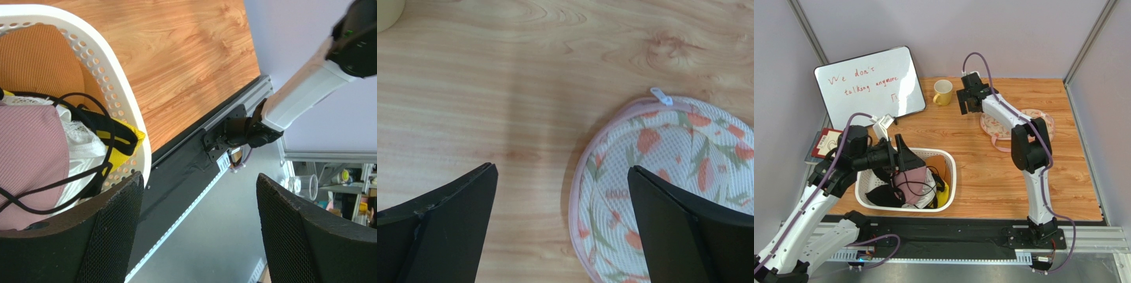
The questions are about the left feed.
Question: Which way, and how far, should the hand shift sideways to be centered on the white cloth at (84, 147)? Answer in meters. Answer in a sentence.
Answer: The lateral shift required before the jaws line up with the white cloth at (84, 147) is 0.122 meters to the left.

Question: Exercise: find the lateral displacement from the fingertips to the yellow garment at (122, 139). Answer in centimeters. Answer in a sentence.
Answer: The left-right offset of the yellow garment at (122, 139) with respect to the end effector is 9.3 centimeters to the left.

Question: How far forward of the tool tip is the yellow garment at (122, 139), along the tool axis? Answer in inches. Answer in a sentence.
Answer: The approach-axis offset between the TCP and the yellow garment at (122, 139) is 4.6 inches.

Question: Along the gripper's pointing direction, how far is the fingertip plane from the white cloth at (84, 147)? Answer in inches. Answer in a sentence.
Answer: Only counting the approach direction, the white cloth at (84, 147) is forward of the fingertip plane by 3.4 inches.

